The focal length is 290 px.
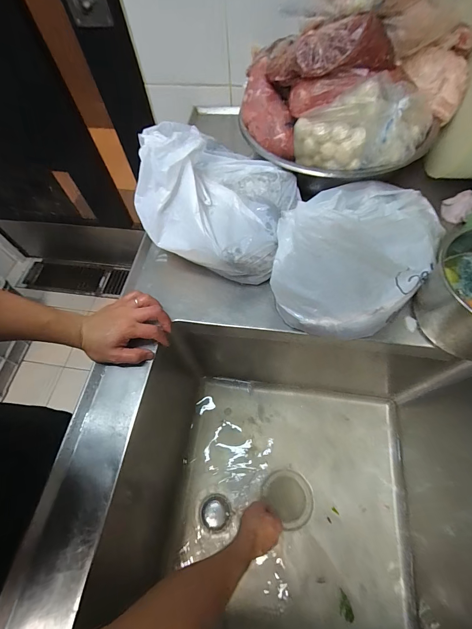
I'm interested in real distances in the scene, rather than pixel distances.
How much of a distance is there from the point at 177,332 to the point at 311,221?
0.999 feet

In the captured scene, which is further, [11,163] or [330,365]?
[11,163]

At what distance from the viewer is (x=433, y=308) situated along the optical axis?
43.4 cm

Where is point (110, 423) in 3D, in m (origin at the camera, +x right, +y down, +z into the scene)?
(-0.187, 0.163, 0.432)

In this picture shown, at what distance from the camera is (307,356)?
1.891ft

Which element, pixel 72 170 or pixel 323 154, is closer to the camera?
pixel 323 154

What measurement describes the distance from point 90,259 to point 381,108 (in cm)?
152.8

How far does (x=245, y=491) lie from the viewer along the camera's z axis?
0.665 meters

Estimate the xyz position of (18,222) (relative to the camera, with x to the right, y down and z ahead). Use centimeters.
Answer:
(-104.4, -44.1, 138.6)

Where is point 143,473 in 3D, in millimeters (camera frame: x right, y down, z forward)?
(-231, 399, 725)

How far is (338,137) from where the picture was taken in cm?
46.4

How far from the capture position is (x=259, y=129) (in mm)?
541

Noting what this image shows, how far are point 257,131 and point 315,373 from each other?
0.529m

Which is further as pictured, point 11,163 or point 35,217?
point 35,217

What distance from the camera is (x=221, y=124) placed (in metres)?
0.806

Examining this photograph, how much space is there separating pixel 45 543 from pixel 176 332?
0.335 meters

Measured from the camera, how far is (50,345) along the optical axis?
1393 millimetres

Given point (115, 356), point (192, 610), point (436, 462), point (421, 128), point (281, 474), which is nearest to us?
point (192, 610)

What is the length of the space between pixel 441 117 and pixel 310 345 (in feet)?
1.591

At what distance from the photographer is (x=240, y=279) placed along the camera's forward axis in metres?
0.527

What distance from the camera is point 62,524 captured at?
0.377 m

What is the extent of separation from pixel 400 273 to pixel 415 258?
0.032 m

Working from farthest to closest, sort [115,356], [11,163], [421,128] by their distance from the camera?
[11,163], [421,128], [115,356]
